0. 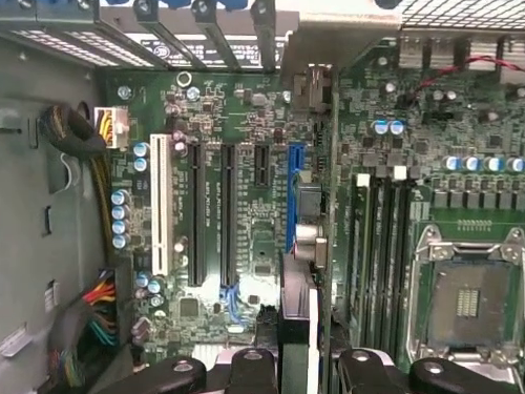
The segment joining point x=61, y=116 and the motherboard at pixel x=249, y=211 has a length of 11.7 centimetres.
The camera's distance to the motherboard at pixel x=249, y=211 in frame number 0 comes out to 26.2 centimetres.
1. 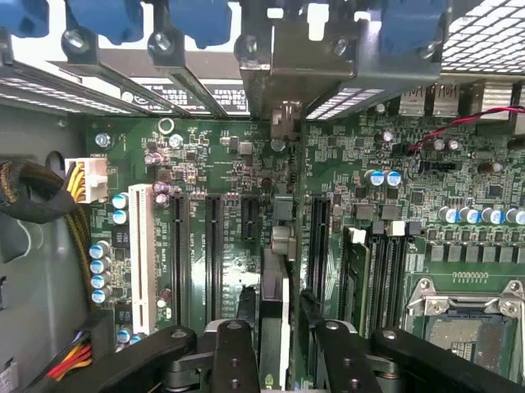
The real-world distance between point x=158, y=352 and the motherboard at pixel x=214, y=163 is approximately 11.7 centimetres.
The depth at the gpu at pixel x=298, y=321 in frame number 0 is 12.4 centimetres.
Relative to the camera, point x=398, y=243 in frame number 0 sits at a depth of 25.9 centimetres.
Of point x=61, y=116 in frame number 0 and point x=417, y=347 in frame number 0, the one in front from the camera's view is point x=61, y=116 in frame number 0.
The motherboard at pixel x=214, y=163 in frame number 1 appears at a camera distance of 18.6 centimetres.
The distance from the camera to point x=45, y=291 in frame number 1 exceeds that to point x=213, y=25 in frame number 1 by 9.8 centimetres.
